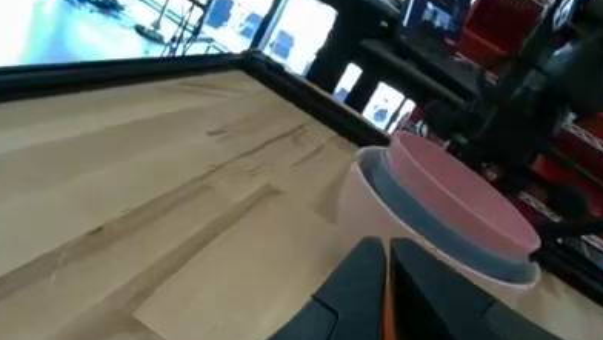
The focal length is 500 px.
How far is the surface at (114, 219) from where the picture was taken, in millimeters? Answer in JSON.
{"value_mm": 364}
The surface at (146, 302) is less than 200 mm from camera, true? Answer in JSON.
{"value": false}
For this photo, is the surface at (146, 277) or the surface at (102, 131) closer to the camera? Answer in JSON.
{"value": "surface at (146, 277)"}
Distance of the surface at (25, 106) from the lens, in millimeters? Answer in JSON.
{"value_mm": 431}
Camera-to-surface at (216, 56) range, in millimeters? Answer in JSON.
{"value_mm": 756}
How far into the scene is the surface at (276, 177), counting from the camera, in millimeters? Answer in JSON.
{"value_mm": 543}
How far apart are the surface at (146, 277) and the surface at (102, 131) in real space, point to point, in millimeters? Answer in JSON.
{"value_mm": 181}
